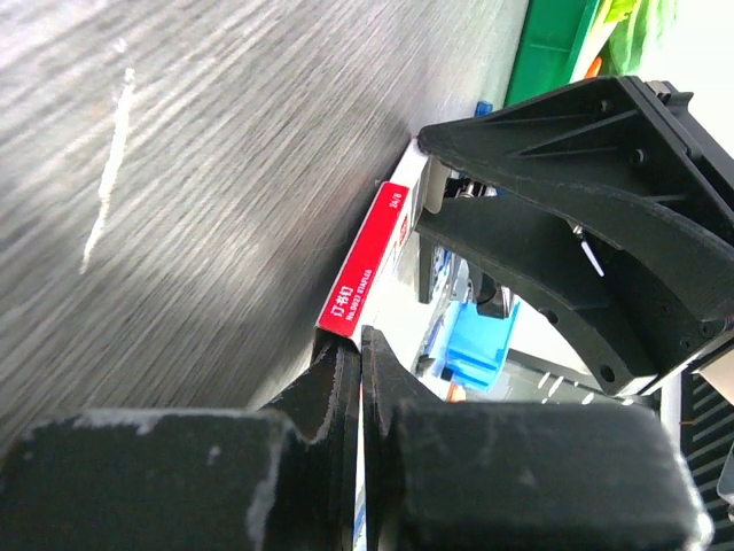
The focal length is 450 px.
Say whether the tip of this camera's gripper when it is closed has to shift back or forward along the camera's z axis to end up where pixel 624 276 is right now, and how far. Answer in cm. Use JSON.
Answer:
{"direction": "forward", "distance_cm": 3.6}

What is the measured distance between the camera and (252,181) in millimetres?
90

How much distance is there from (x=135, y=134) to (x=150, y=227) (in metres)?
0.014

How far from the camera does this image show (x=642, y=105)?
165 mm

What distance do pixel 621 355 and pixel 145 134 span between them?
0.179 m

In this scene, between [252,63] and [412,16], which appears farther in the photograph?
[412,16]

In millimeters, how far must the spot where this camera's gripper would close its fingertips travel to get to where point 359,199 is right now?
45

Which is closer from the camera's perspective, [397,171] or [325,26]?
[325,26]

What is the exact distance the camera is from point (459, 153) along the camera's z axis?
17.2cm

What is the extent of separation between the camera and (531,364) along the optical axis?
4.115 m

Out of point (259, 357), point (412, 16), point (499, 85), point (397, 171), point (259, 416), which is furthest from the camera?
point (499, 85)

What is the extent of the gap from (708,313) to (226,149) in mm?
143

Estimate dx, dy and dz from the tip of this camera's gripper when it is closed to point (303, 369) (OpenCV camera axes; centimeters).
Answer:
(-1.9, 1.3, 0.3)

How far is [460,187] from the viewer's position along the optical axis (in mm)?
240

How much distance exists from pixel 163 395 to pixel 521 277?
15.5 cm

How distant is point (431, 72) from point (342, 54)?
0.305 feet

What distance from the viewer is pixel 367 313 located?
0.136 metres

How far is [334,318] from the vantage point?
0.126m

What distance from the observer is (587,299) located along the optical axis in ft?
0.616

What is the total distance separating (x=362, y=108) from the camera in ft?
0.430

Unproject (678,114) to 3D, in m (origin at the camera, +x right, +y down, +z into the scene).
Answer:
(0.118, -0.062, 0.169)

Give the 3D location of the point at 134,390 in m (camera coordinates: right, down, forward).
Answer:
(-0.039, 0.019, 0.075)

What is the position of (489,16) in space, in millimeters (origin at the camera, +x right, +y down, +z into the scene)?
(73, -157, 268)

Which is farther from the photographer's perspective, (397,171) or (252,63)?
(397,171)

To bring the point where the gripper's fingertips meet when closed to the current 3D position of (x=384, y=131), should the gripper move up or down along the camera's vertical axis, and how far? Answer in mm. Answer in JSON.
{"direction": "up", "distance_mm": 69}

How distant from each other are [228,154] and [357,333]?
2.46 inches

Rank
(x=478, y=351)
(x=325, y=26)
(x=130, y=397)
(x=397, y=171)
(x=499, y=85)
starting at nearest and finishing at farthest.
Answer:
(x=130, y=397) < (x=325, y=26) < (x=397, y=171) < (x=499, y=85) < (x=478, y=351)
